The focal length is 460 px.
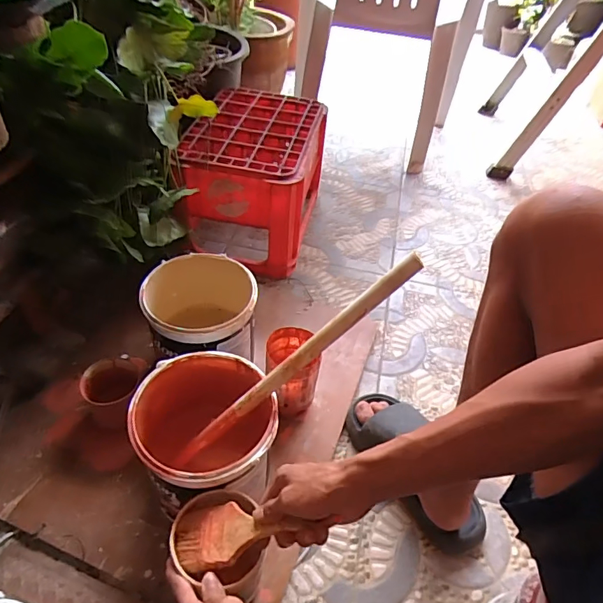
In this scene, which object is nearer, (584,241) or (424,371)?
(584,241)

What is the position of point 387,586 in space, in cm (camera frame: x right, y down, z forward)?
(11.8, 39.0, 62.4)

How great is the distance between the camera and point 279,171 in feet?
2.857

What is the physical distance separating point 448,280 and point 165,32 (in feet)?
2.524

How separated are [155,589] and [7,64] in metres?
0.713

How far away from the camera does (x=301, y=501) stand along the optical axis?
44.1 cm

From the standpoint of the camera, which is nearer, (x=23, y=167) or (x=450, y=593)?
(x=450, y=593)

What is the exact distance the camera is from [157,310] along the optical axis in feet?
2.690

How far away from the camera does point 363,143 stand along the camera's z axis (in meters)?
1.622

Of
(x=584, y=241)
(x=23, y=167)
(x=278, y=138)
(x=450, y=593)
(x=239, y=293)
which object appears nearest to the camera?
(x=584, y=241)

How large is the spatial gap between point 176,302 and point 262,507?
1.461 ft

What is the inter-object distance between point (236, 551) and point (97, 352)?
0.493 m

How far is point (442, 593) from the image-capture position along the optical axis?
621mm

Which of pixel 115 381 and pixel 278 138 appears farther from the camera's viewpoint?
pixel 278 138

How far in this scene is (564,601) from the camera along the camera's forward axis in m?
0.389

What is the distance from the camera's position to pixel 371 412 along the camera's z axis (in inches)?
29.91

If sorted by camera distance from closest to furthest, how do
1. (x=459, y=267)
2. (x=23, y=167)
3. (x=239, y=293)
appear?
(x=23, y=167)
(x=239, y=293)
(x=459, y=267)

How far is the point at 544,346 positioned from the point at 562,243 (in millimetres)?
99

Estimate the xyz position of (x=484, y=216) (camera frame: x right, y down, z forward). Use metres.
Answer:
(0.506, -0.235, 1.260)

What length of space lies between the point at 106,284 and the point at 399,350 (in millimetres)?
611

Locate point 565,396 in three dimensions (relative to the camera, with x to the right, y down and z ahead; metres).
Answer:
(0.209, 0.075, 0.360)

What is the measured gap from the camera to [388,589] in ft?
2.035

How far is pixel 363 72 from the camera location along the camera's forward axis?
52.65 inches
